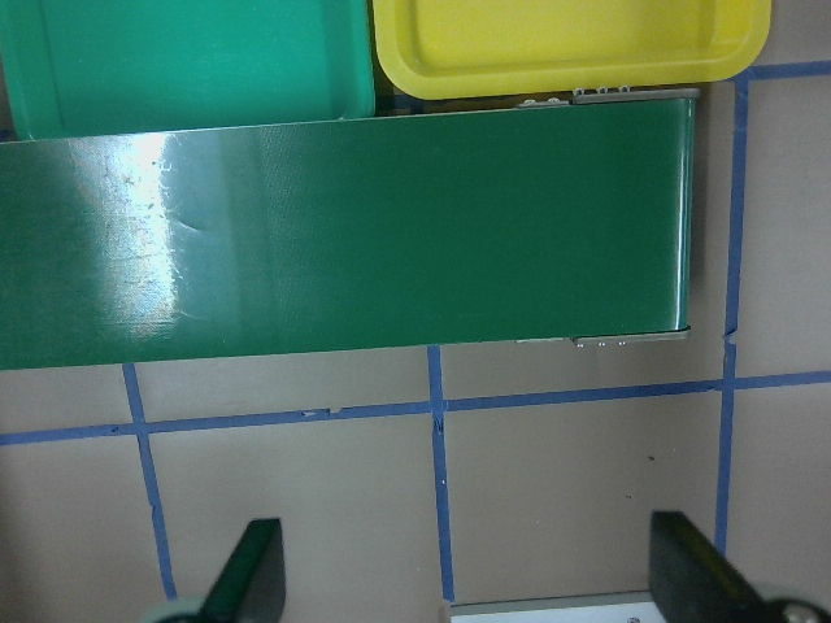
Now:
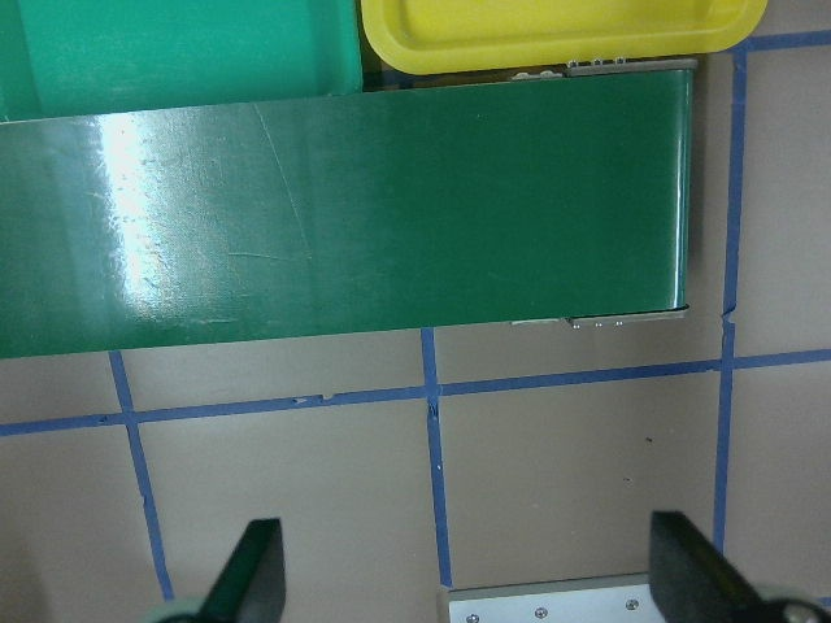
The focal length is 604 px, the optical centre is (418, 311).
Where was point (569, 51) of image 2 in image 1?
[576, 79]
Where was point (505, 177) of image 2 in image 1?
[512, 199]
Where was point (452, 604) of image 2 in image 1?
[454, 618]
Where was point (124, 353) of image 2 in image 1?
[136, 366]
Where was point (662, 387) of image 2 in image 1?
[665, 406]
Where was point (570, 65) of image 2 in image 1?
[576, 93]
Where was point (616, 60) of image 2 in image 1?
[620, 88]
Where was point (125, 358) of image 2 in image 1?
[138, 371]
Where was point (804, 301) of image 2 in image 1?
[804, 323]
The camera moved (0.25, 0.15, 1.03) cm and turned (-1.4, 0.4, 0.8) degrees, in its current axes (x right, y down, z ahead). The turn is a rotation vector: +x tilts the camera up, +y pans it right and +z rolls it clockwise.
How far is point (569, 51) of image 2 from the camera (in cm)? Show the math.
Same point in image 1: (576, 79)
Lens distortion: small
Corrected for the turn = (576, 79) rotated by (1.4, -0.4, -0.8) degrees = (570, 60)
Shift in y = 60 - 51 = 9 px, too small to triangulate
Estimated depth ≈ 40.3 cm
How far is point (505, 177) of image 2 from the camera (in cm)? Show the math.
Same point in image 1: (512, 199)
Lens distortion: small
Corrected for the turn = (512, 199) rotated by (1.4, -0.4, -0.8) degrees = (506, 183)
Shift in y = 183 - 177 = 6 px, too small to triangulate
Estimated depth ≈ 37.6 cm
